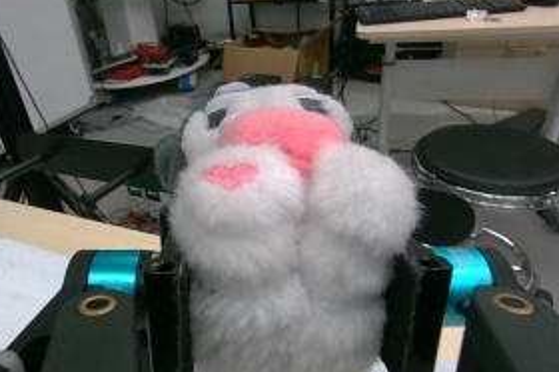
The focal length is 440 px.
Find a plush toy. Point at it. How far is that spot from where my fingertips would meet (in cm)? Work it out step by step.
Where the fingertips would meet: at (265, 240), depth: about 11.2 cm
Plush toy: at (286, 255), depth: about 7.6 cm
Forward = object depth - fingertip depth = 7.6 - 11.2 = -3.6 cm
Right of the fingertips: about 0.1 cm
Down from the fingertips: about 0.0 cm
Total distance = sqrt(forward^2 + right^2 + down^2) = sqrt((-3.6)^2 + 0.1^2 + 0.0^2) = 3.6 cm
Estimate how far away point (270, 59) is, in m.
2.343
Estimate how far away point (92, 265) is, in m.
0.085
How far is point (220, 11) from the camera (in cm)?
318.6
